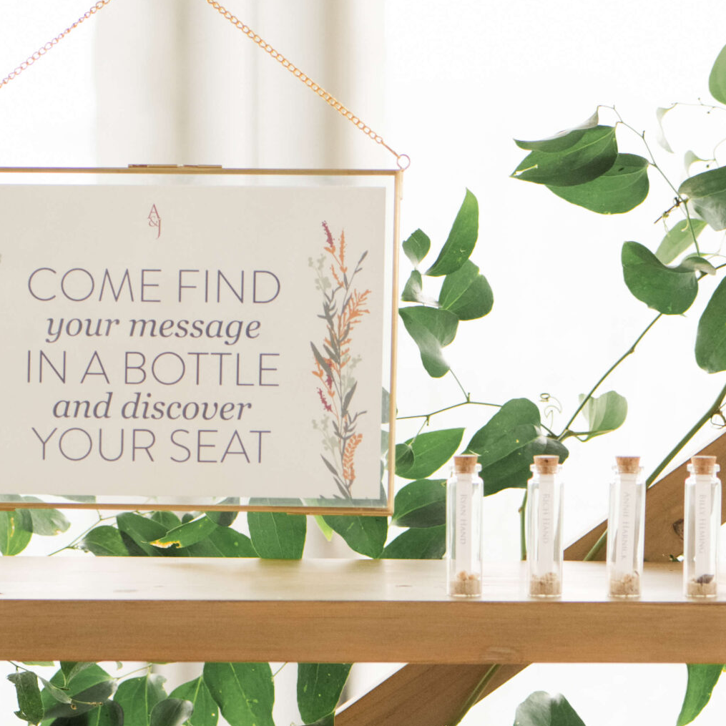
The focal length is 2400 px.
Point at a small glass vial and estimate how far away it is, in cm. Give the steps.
Position in the image: (465, 529)
Edges: (463, 599), (465, 455)
Size in the image = sqrt((465 - 463)^2 + (599 - 455)^2) = 144 px
Real size ≈ 6.9 cm
Distance from the camera = focal length * real size / size in the image = 2400 * 6.9 / 144 = 115.0 cm
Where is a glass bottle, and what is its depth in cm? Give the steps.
Position in the image: (701, 529)
Edges: (699, 599), (703, 455)
Size in the image = sqrt((703 - 699)^2 + (599 - 455)^2) = 144 px
Real size ≈ 6.9 cm
Distance from the camera = focal length * real size / size in the image = 2400 * 6.9 / 144 = 115.0 cm
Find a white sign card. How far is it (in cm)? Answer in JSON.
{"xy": [155, 338], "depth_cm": 117.1}
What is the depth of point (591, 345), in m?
1.400
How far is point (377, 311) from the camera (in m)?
1.171
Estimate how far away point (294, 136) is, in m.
1.378
